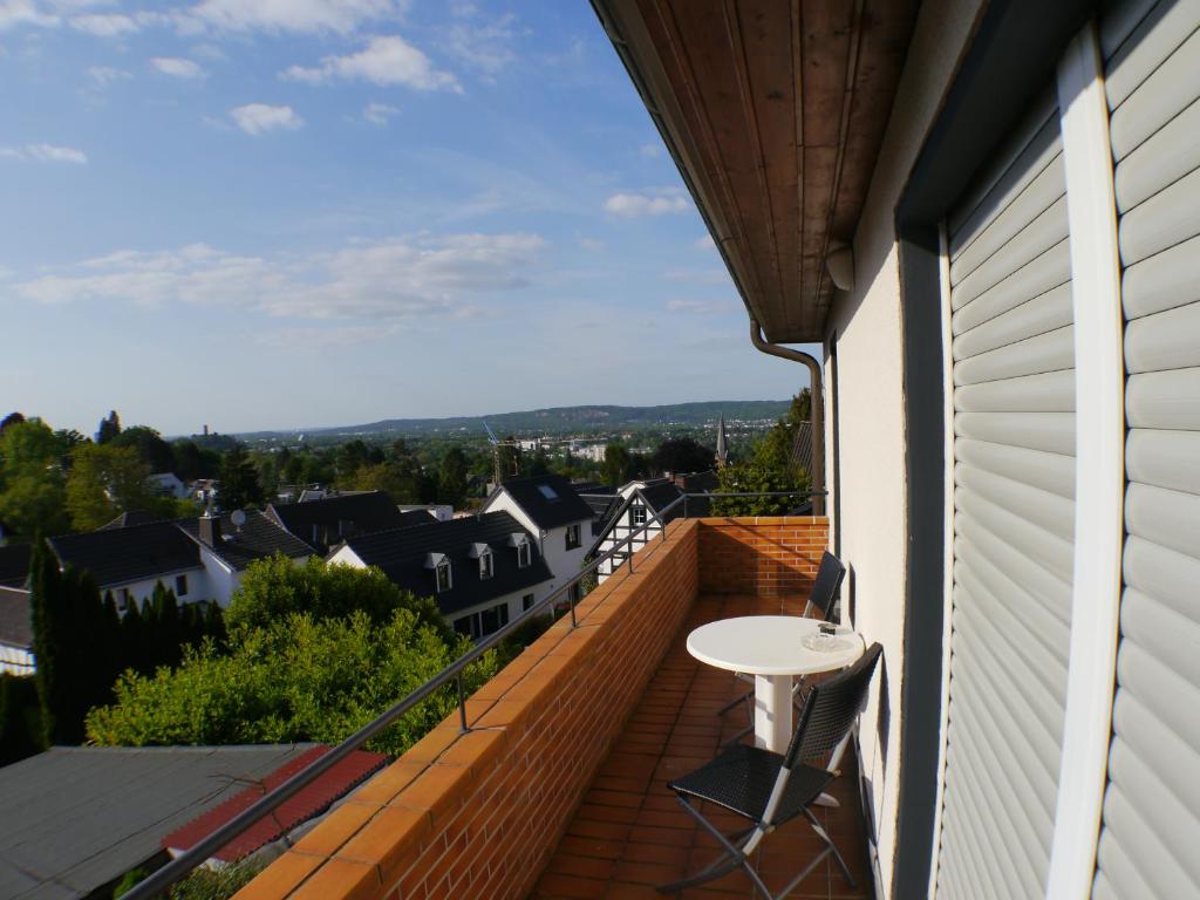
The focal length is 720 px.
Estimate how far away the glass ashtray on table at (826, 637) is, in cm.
336.7
